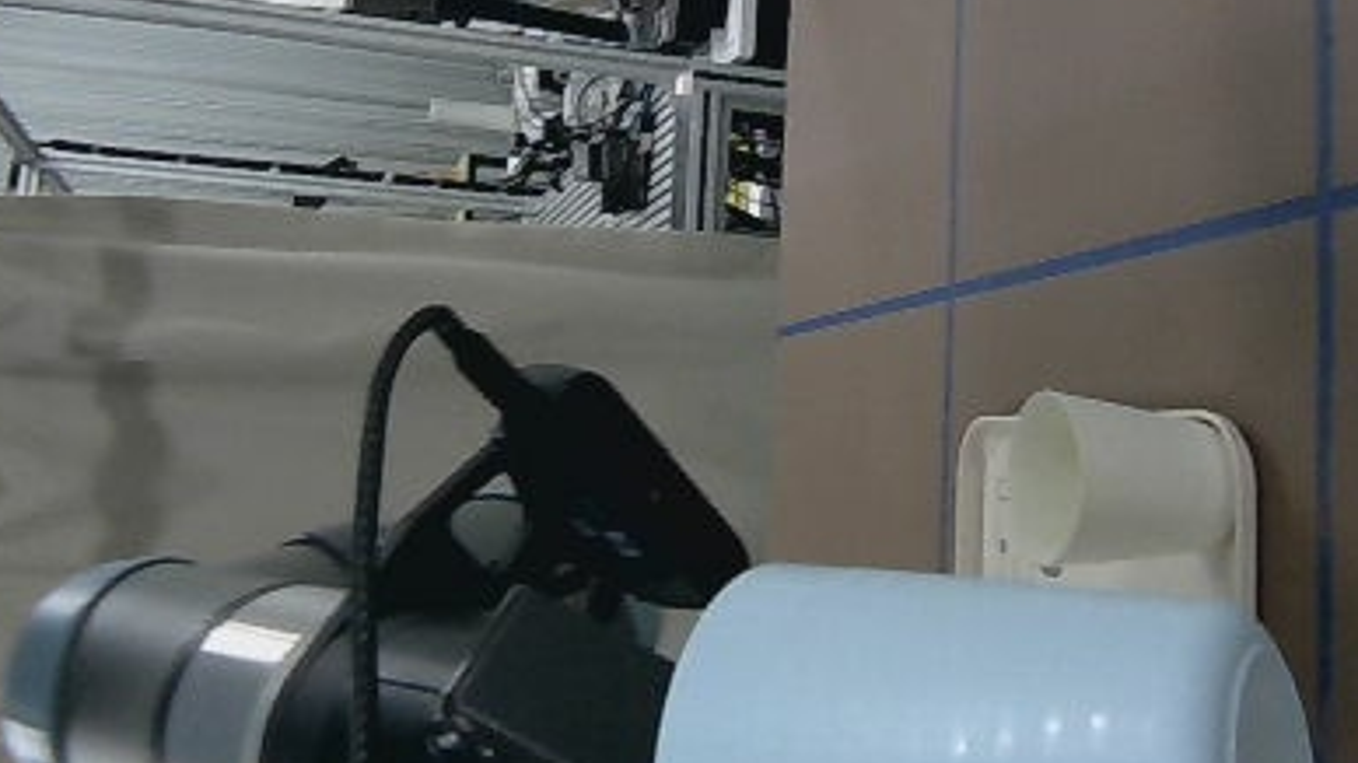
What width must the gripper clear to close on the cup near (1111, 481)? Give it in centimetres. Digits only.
6.5

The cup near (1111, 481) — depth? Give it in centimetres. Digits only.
68.6

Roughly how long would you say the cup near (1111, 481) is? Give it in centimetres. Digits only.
10.2

